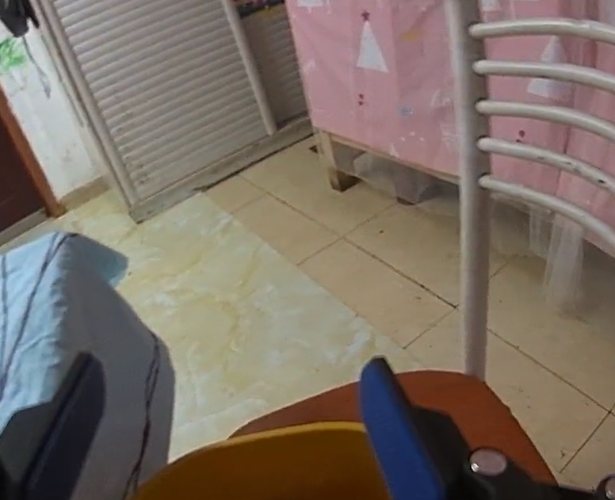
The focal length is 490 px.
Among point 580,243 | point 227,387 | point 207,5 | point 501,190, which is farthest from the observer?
point 207,5

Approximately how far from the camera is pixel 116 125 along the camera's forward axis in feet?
6.015

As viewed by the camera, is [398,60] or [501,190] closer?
[501,190]

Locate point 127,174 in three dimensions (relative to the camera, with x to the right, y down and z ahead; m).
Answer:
(-0.753, -0.321, 1.942)

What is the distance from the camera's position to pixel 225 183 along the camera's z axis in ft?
7.027

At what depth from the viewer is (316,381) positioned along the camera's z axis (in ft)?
3.804

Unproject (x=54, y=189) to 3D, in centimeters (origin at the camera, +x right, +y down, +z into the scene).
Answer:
(-135.0, -33.0, 235.9)

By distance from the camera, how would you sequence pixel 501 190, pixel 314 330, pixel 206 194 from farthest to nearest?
1. pixel 206 194
2. pixel 314 330
3. pixel 501 190

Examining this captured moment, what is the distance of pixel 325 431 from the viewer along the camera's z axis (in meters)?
0.307

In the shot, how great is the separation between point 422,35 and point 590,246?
66.7 centimetres

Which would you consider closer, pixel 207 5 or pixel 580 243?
pixel 580 243

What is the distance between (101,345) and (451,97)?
109.0cm

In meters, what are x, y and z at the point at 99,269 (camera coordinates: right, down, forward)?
(-0.194, 0.018, 0.429)

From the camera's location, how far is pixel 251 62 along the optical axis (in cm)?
204.1

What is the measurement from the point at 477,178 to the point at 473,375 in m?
0.259

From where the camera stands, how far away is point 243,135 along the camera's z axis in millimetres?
2179

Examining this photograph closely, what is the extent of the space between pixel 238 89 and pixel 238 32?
0.256 m

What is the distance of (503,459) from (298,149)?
2243 mm

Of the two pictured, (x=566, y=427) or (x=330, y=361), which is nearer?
(x=566, y=427)

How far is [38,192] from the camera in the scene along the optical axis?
2313 mm

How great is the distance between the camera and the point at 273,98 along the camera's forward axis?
7.262 ft

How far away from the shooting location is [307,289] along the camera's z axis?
1442mm

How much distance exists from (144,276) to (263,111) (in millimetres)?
958
